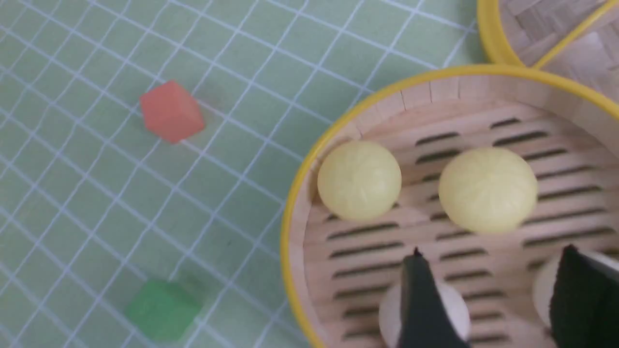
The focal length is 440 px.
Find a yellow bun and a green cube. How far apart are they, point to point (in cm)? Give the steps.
Yellow bun: at (360, 175), depth ≈ 26.8 cm
Green cube: at (162, 310), depth ≈ 32.4 cm
Offset across the image ≈ 17.1 cm
Depth offset = 32.4 − 26.8 = 5.6 cm
Total distance = √(offset across the image² + depth offset²) = √(17.1² + 5.6²) = 18.0 cm
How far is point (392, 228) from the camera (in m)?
0.29
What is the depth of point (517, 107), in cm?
28.0
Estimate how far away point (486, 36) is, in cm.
31.7
